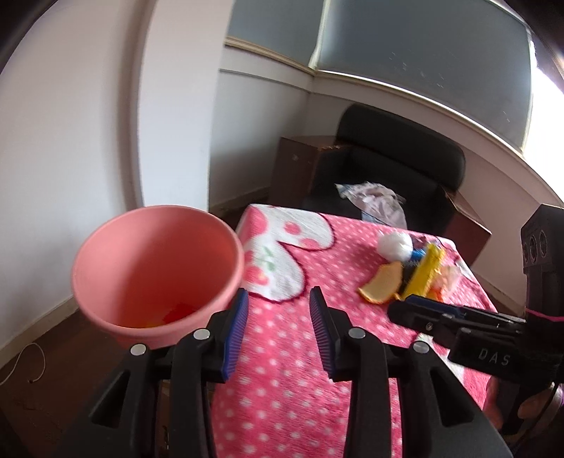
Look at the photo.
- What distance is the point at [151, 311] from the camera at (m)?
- 0.347 m
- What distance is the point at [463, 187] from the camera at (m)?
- 1.006 m
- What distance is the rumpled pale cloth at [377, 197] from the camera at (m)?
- 0.891 m
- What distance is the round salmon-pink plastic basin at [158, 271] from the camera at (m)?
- 0.337 m
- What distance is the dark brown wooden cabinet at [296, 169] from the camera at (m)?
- 0.850 m
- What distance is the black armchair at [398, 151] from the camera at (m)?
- 1.036 m
